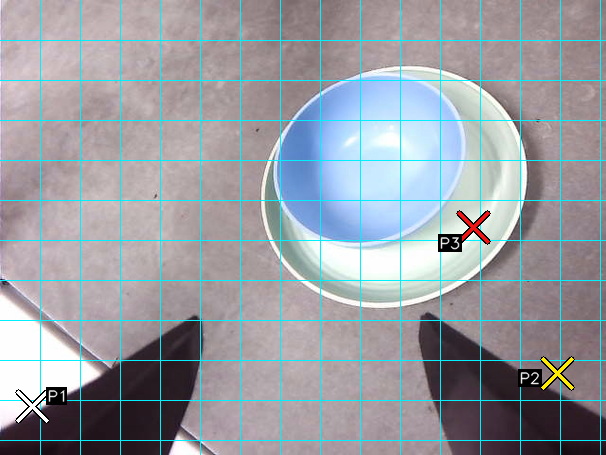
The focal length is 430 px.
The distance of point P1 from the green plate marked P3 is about 0.417 m.
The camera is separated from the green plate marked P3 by 0.314 m.
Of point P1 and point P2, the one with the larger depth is point P1.
